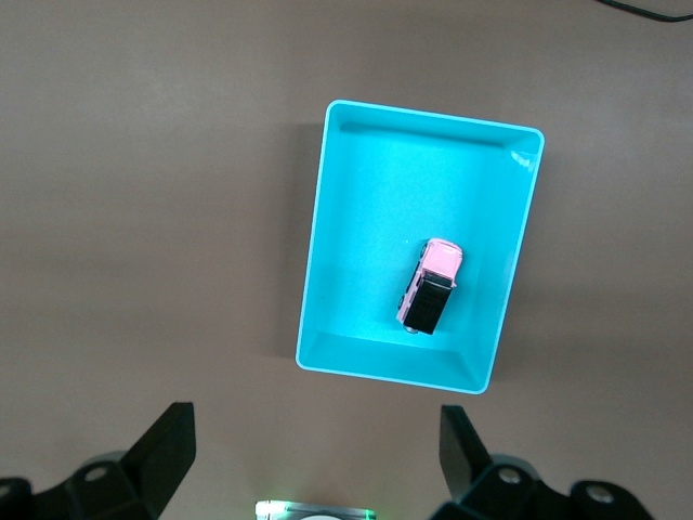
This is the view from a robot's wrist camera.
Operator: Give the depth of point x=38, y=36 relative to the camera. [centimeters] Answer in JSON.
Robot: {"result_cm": 54.7}
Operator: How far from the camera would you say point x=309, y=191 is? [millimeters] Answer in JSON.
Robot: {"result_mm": 576}
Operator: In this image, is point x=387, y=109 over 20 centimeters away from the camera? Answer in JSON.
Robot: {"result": true}
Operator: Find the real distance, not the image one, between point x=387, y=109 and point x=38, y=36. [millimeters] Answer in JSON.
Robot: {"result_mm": 478}
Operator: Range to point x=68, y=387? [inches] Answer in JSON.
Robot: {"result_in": 25.6}
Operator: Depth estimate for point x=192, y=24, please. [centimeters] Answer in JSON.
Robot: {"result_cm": 53.7}
